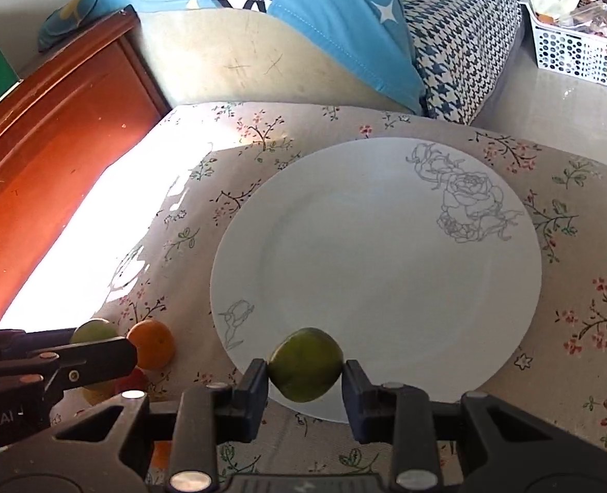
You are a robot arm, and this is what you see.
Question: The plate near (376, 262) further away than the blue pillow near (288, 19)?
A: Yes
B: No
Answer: B

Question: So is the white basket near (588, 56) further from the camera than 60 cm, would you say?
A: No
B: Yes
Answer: B

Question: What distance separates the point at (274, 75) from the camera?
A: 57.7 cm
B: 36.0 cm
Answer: B

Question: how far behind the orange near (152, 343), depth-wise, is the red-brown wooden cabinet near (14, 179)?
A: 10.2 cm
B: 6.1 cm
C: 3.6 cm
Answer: A

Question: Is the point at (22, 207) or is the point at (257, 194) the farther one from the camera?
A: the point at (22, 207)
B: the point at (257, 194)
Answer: A

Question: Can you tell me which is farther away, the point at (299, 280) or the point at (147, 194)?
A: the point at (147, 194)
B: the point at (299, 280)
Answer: A

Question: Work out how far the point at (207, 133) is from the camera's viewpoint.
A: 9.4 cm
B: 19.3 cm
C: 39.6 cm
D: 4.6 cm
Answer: C

